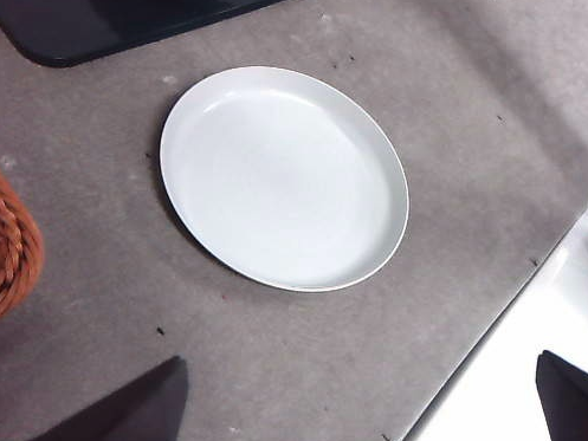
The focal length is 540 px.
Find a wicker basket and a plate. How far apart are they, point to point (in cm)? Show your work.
Wicker basket: at (8, 239), depth ≈ 24.9 cm
Plate: at (282, 176), depth ≈ 40.4 cm
Difference in the image plane ≈ 11.3 cm
Depth difference = 40.4 - 24.9 = 15.5 cm
Distance = sqrt(difference in the image plane^2 + depth difference^2) = sqrt(11.3^2 + 15.5^2) = 19.2 cm
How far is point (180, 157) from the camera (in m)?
0.369
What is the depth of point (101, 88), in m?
0.371
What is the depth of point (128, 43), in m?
0.390
